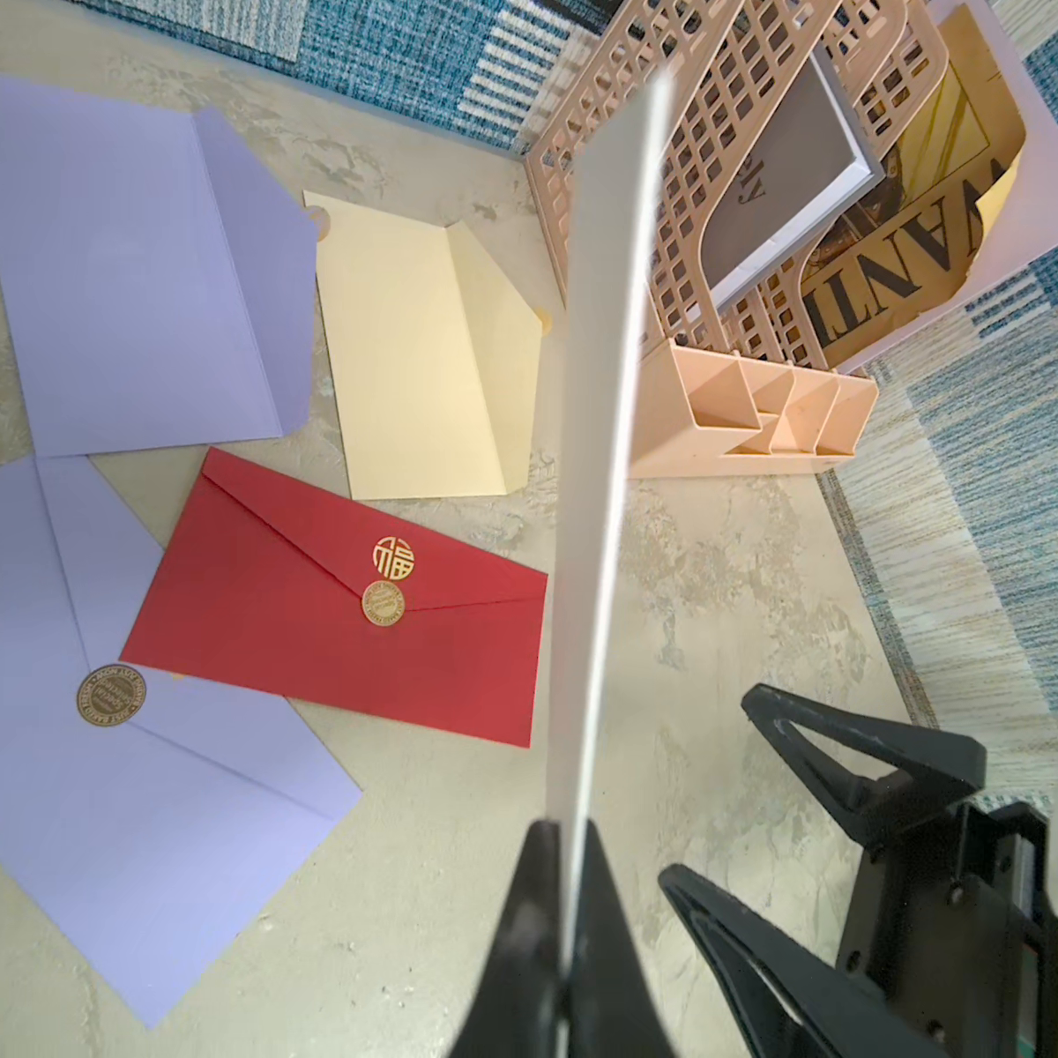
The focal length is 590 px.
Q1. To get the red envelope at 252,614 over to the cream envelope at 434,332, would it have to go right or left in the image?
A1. right

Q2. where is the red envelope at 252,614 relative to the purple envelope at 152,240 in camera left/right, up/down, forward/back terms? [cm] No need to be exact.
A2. 8 cm right, 20 cm down and 4 cm back

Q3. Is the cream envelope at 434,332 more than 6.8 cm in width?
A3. yes

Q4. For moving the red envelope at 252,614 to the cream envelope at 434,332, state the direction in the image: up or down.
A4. up

